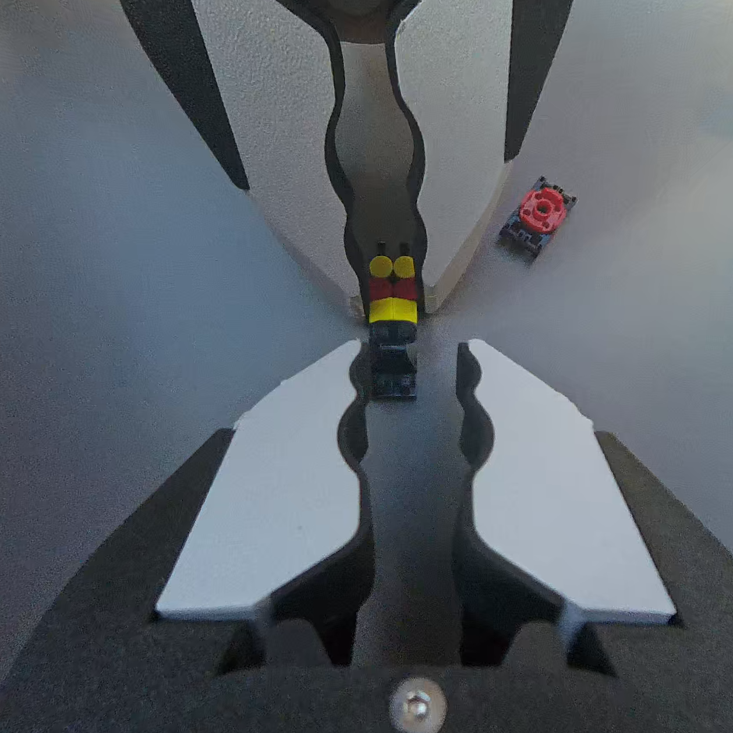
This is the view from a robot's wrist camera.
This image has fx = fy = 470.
The camera sees the spot at pixel column 204, row 102 at a depth of 4.5 inches.
Straight-line distance, the spot at pixel column 271, row 330 to the grey desk at column 39, row 247: 3.5 inches.
Of the spot at pixel column 262, row 730 and the spot at pixel column 271, row 330, the one farther from the camera is the spot at pixel column 271, row 330.
